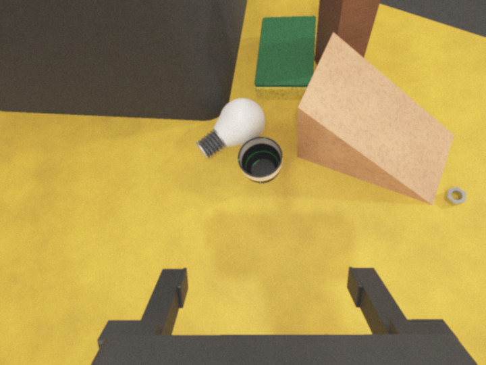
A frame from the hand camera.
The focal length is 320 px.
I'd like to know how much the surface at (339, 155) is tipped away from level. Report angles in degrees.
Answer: 90
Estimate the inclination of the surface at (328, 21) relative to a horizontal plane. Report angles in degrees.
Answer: 90
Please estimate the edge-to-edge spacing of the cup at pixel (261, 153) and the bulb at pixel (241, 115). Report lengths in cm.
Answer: 0.5
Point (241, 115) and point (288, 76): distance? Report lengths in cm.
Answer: 8.1
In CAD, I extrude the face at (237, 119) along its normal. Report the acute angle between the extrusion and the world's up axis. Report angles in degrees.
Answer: 25
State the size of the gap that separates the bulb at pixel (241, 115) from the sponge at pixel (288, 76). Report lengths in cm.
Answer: 2.3
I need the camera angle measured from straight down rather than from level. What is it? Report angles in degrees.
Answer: 22
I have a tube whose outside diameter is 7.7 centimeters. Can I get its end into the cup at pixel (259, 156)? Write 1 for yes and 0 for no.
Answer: 0
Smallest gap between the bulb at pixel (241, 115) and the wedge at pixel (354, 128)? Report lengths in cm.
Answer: 4.3
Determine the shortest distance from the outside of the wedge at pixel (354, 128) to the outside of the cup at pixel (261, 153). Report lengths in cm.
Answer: 1.8
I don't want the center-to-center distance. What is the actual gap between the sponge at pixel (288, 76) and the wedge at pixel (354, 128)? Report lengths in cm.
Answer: 1.3
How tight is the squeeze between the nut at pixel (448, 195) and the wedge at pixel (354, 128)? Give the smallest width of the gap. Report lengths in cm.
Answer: 0.7
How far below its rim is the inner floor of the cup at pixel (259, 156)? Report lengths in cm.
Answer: 3.6
